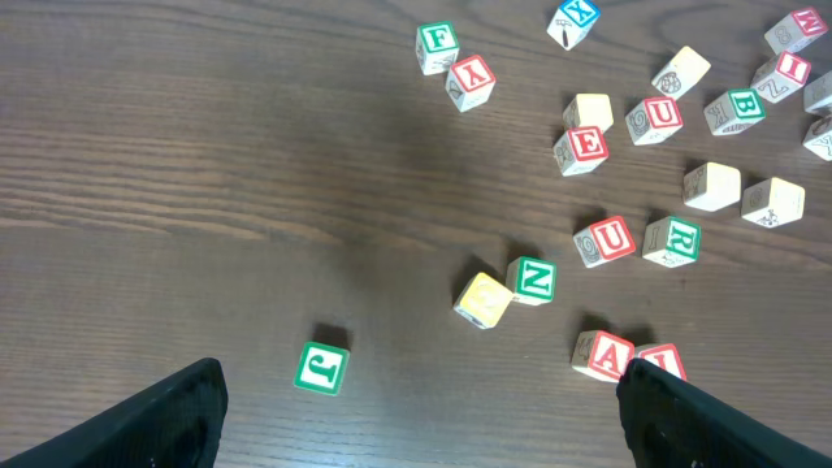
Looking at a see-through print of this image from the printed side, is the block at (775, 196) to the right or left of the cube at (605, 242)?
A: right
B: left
A
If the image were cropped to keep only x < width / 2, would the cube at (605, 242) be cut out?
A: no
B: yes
B
